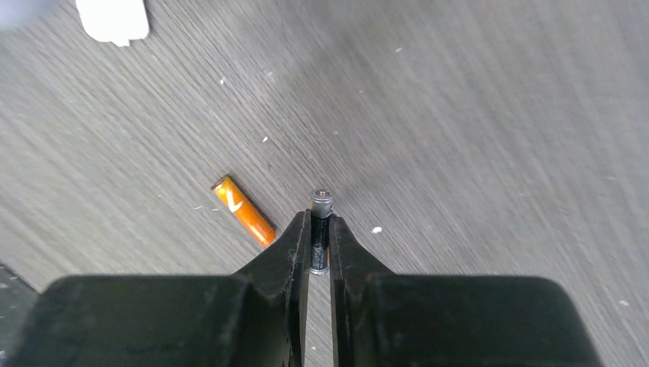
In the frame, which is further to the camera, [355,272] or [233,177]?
[233,177]

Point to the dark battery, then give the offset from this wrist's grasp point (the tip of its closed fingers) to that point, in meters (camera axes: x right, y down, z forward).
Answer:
(321,202), offset (0.001, -0.009, 0.001)

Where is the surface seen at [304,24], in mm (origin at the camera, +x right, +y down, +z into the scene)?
(-10, -74, 152)

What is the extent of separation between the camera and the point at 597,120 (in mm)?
170

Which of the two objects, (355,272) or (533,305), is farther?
(355,272)

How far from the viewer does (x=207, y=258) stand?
195 millimetres

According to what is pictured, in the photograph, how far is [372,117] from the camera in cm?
16.8

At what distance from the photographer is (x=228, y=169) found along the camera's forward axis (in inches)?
6.93

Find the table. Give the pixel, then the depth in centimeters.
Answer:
(497, 115), 16.9 centimeters

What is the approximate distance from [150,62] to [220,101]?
36mm

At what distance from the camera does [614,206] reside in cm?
18.8

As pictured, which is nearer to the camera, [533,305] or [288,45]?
[533,305]

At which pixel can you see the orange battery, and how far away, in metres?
(243,211), 0.179 metres

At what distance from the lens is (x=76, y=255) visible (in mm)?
193

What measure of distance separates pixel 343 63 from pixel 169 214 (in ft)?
0.408

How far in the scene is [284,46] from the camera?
155 mm

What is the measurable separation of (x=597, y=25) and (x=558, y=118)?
44 mm

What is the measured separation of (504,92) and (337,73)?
3.32 inches

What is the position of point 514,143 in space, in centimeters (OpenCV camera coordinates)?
(10.0, -2.2, 17.4)

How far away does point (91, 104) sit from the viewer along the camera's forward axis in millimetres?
163
